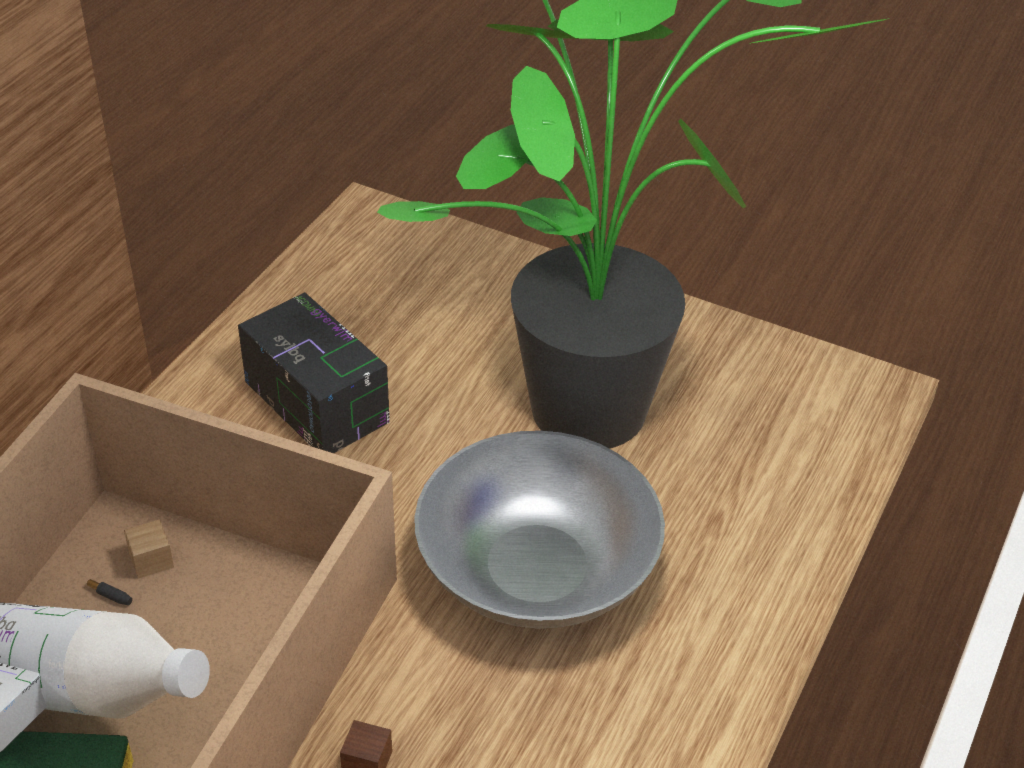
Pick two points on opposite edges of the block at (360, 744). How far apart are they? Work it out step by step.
True span ≈ 3.2 cm
Edge pixels: (343, 744), (391, 744)
Span in pixels = 391 - 343 = 48 px
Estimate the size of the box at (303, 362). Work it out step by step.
True span ≈ 13.7 cm
Edge pixels: (255, 316), (374, 430)
Span in pixels = sqrt((374 - 255)^2 + (430 - 316)^2) = 165 px
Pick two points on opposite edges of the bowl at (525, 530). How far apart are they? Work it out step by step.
True span ≈ 18.5 cm
Edge pixels: (415, 530), (664, 530)
Span in pixels = 664 - 415 = 249 px
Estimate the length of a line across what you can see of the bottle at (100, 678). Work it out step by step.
True span ≈ 6.6 cm
Edge pixels: (97, 715), (107, 612)
Span in pixels = sqrt((107 - 97)^2 + (715 - 612)^2) = 103 px
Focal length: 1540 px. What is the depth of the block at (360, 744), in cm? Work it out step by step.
Distance = focal length * true span / span in pixels = 1540 * 3.2 / 48 = 102.7 cm
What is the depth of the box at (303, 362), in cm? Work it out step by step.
Distance = focal length * true span / span in pixels = 1540 * 13.7 / 165 = 127.9 cm
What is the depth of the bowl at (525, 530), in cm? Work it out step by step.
Distance = focal length * true span / span in pixels = 1540 * 18.5 / 249 = 114.4 cm
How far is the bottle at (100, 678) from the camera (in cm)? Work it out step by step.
Distance = focal length * true span / span in pixels = 1540 * 6.6 / 103 = 98.7 cm
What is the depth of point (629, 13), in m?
1.086
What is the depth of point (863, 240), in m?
3.002
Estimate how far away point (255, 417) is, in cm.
128.9
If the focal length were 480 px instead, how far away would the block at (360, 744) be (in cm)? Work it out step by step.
Distance = focal length * true span / span in pixels = 480 * 3.2 / 48 = 32.0 cm
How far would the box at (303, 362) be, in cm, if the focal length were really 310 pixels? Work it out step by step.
Distance = focal length * true span / span in pixels = 310 * 13.7 / 165 = 25.7 cm
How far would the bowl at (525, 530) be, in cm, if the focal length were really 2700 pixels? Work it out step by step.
Distance = focal length * true span / span in pixels = 2700 * 18.5 / 249 = 200.6 cm
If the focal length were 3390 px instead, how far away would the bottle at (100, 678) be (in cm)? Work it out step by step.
Distance = focal length * true span / span in pixels = 3390 * 6.6 / 103 = 217.2 cm
